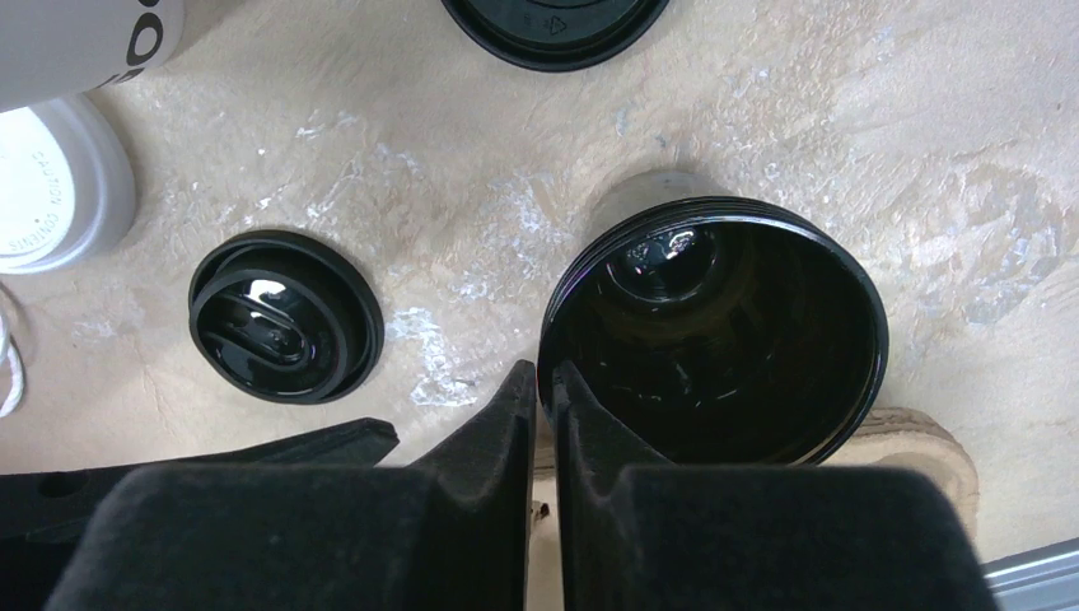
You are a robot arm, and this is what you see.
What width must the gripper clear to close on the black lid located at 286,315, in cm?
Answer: 8.7cm.
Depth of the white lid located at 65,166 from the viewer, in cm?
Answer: 20.8cm.
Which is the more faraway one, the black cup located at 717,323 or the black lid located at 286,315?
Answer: The black lid.
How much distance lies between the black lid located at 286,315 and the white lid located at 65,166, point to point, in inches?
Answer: 3.8in.
